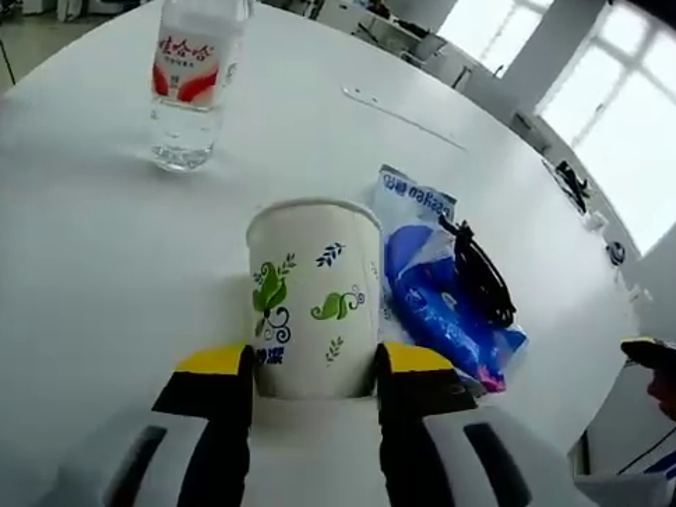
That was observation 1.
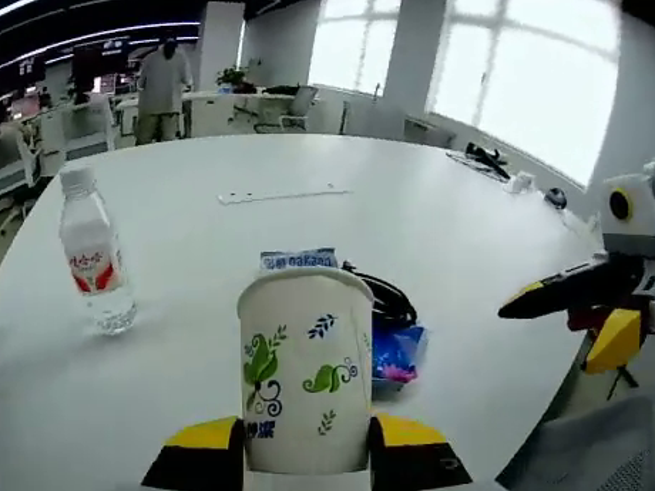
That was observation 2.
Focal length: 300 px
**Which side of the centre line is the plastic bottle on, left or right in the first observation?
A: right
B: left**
B

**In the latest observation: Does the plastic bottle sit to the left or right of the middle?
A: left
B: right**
A

